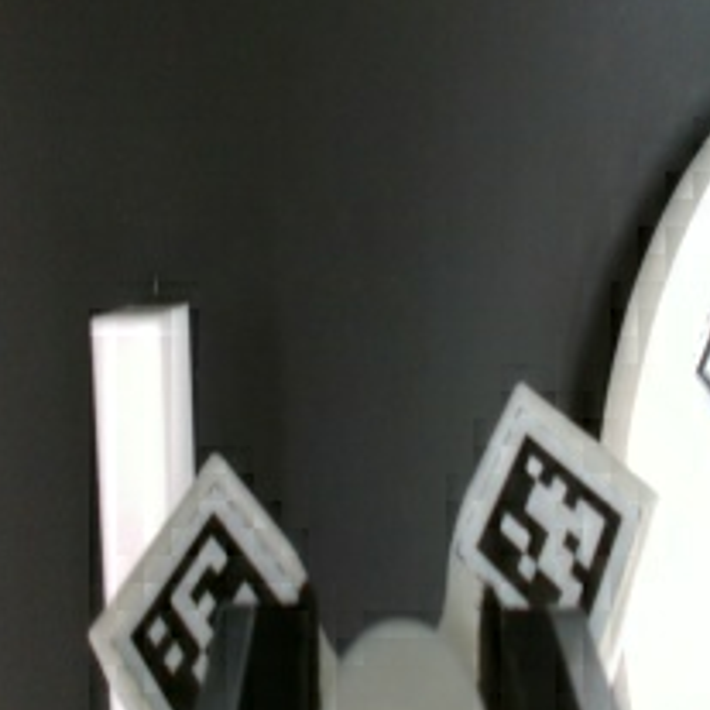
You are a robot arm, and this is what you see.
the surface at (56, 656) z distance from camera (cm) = 20
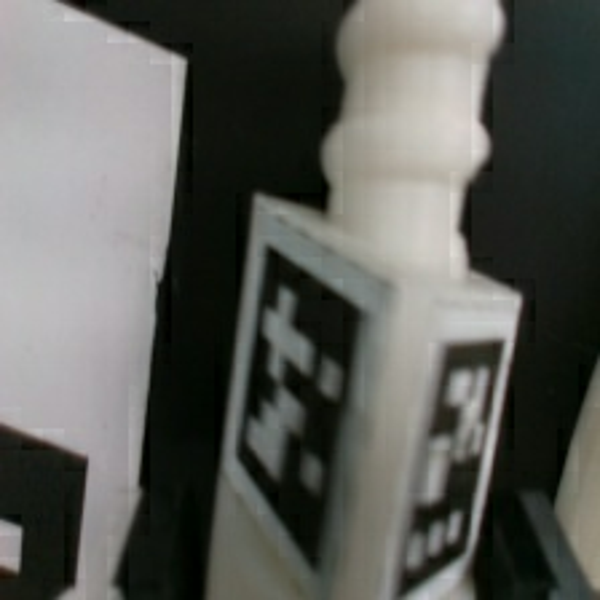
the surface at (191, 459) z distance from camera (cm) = 9
